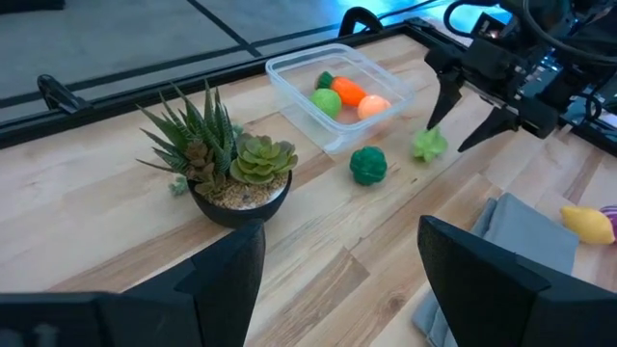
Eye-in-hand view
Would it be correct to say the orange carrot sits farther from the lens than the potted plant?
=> yes
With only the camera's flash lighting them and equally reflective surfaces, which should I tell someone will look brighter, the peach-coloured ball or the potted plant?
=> the potted plant
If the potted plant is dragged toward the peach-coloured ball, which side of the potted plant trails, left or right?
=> left
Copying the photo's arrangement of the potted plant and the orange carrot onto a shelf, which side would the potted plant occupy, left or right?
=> left
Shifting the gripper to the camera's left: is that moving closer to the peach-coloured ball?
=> no
